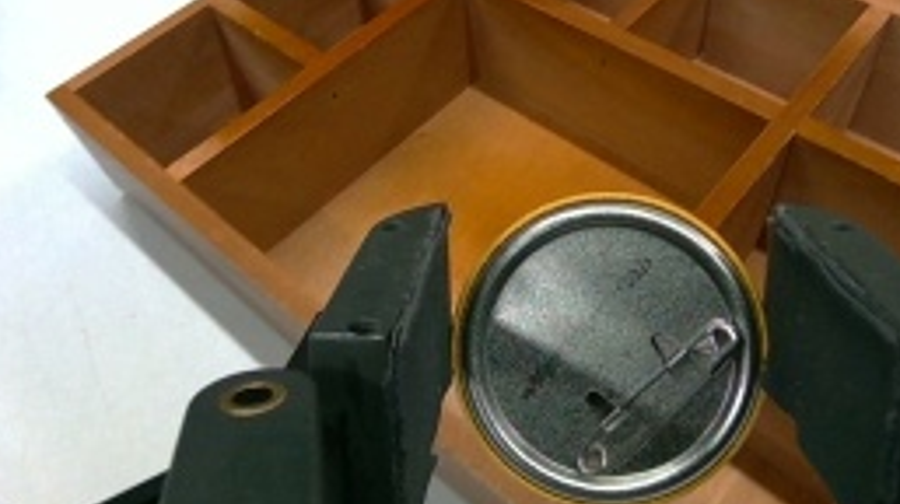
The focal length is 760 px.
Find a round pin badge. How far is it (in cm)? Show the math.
Pixel: (611, 323)
Endpoints: (457, 351), (765, 351)
Span in pixels = 765 - 457 = 308 px
Real span ~ 3.7 cm
Distance from the camera = focal length * real span / span in pixels = 760 * 3.7 / 308 = 9.1 cm
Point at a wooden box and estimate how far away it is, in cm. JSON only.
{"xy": [534, 33], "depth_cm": 25.7}
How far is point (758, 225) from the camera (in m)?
0.228
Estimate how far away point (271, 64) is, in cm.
26.0
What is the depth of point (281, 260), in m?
0.255
